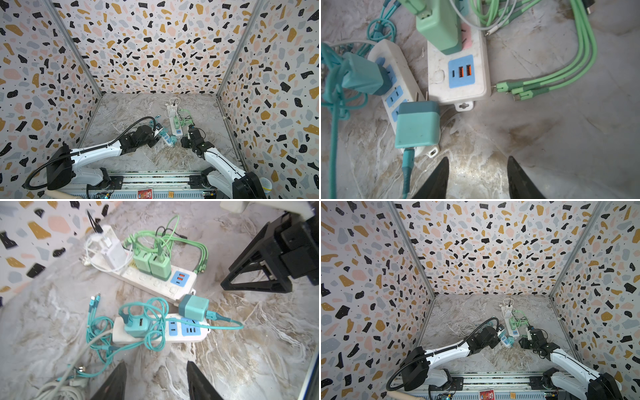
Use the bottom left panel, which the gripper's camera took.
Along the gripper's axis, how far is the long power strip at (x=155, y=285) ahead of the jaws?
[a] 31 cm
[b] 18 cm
b
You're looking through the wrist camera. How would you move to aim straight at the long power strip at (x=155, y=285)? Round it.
0 cm left; 1 cm up.
